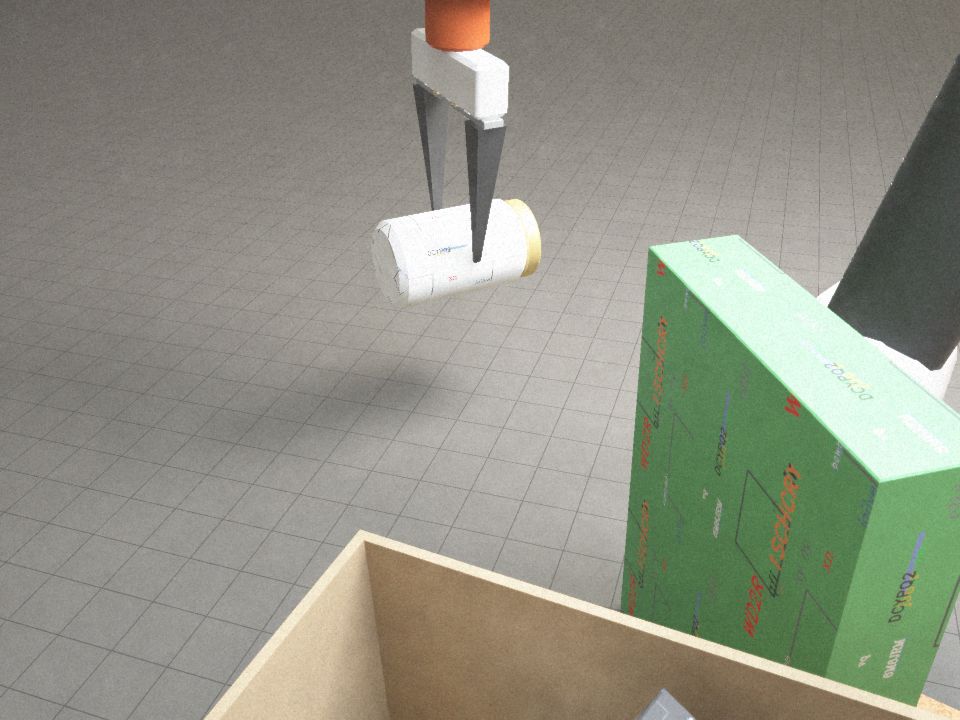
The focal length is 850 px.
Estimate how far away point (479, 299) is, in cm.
105.7
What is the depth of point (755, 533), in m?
0.406
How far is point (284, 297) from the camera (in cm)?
107.9
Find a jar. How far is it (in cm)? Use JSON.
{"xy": [445, 253], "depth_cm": 71.2}
